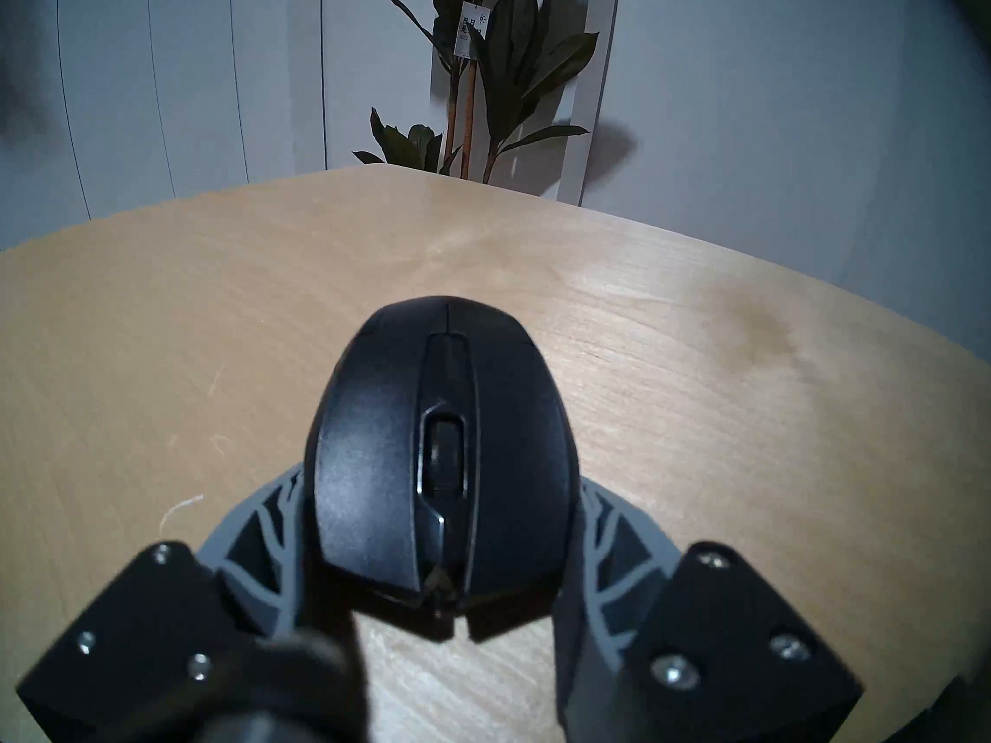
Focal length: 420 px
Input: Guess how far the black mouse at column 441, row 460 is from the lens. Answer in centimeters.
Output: Around 8 cm.
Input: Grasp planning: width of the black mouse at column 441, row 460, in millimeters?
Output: Just about 59 mm.
